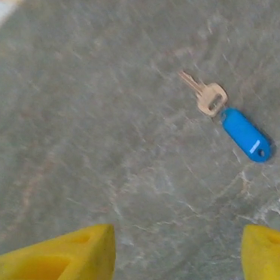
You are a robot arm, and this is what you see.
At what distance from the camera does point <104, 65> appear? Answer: 0.321 m
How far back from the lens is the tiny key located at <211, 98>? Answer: 0.234 m
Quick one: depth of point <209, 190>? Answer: 0.233 m
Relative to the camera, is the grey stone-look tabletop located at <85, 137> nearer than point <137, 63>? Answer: nope
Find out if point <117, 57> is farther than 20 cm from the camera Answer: yep
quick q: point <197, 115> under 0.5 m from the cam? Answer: yep
